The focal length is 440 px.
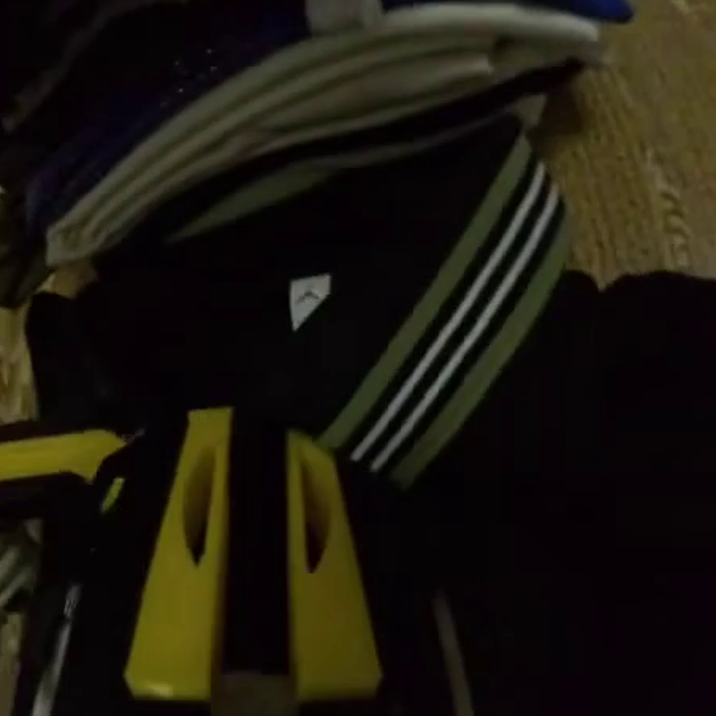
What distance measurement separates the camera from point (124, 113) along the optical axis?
0.486 ft

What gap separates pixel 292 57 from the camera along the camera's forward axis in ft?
0.407

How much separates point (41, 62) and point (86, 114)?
33 millimetres

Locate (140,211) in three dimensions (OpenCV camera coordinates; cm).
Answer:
(-9.7, -7.2, 18.7)

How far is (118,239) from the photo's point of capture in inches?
8.05

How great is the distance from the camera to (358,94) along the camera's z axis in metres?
0.139

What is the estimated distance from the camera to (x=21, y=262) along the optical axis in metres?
0.331

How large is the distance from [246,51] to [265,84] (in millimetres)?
13

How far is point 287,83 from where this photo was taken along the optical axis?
0.134 metres

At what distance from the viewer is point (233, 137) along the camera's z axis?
15.5 cm

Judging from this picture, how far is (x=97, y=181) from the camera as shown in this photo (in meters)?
0.169

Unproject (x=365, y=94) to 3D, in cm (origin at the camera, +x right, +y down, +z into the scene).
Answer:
(0.6, -8.8, 13.9)

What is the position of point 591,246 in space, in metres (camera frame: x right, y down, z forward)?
(0.090, -0.044, 0.161)

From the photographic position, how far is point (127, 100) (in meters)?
0.145

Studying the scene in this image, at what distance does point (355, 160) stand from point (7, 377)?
423 millimetres
